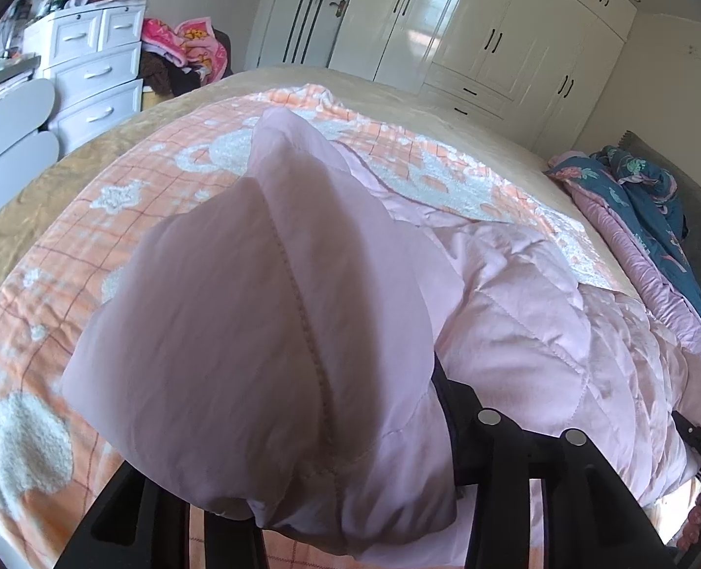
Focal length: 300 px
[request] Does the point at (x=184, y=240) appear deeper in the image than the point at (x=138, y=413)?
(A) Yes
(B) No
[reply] A
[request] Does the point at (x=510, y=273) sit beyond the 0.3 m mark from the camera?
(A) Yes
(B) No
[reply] B
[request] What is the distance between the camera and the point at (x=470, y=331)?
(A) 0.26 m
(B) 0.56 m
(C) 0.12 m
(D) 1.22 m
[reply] C
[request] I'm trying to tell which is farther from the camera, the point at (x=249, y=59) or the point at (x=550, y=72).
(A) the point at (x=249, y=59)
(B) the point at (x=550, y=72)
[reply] A
